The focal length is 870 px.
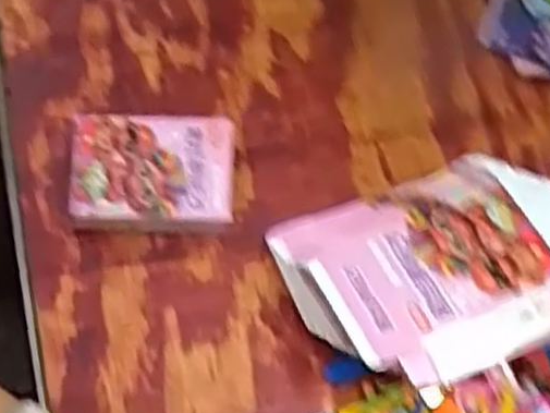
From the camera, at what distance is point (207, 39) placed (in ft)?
1.873

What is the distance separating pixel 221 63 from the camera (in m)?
0.556

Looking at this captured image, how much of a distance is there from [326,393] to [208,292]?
0.086 meters

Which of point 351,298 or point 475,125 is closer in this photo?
point 351,298

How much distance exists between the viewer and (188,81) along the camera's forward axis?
0.557 meters

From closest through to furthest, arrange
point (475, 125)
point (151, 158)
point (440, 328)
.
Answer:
point (440, 328), point (151, 158), point (475, 125)

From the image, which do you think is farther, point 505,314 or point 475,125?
point 475,125

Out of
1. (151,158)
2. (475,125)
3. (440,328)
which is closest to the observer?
(440,328)

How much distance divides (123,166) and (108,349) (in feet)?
0.349

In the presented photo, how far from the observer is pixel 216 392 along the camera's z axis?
1.608 ft

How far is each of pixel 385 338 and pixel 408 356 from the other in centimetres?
1.5

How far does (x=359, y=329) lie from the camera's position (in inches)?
18.03

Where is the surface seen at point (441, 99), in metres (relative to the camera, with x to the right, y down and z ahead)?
(0.105, -0.069, 0.574)

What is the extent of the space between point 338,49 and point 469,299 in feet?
0.657

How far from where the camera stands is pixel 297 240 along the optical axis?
1.692 feet

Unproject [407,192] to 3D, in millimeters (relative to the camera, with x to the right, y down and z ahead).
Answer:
(77, -9, 526)

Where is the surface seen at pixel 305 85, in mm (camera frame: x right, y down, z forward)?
(19, -78, 568)

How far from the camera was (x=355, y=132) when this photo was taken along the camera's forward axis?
0.563 meters

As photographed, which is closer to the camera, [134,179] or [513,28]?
[134,179]

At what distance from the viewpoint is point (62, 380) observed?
0.475 metres

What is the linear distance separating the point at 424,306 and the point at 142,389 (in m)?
0.159

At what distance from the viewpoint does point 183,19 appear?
57.5cm

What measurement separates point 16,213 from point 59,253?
0.137 feet
